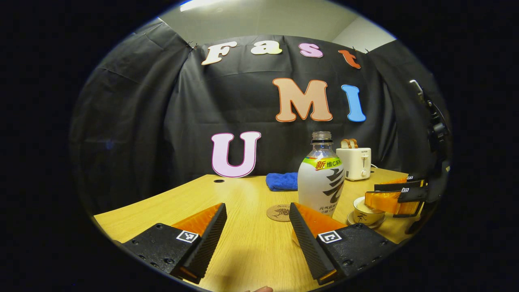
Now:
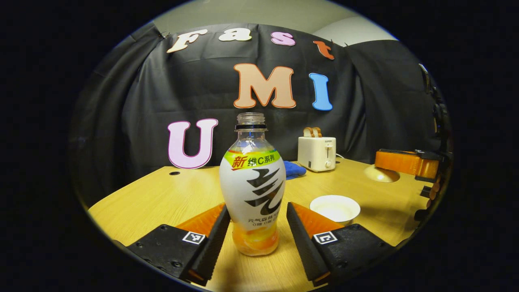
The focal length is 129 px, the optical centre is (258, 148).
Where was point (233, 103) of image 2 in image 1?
[275, 117]
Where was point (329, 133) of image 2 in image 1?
[363, 143]
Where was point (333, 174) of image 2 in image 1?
[368, 182]
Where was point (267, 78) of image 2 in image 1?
[304, 92]
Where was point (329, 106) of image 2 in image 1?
[363, 117]
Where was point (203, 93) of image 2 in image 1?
[246, 107]
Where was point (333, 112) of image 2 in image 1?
[366, 122]
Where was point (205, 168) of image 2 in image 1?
[248, 178]
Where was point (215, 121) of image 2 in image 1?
[259, 134]
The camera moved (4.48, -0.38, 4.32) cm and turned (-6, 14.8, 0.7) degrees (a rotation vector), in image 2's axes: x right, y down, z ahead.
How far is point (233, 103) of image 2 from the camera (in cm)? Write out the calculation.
In image 1: (275, 117)
Lens distortion: too large to triangulate
Estimated depth ≈ 63.3 cm
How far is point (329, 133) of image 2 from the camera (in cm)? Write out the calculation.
In image 1: (363, 143)
Lens distortion: too large to triangulate
Estimated depth ≈ 74.2 cm
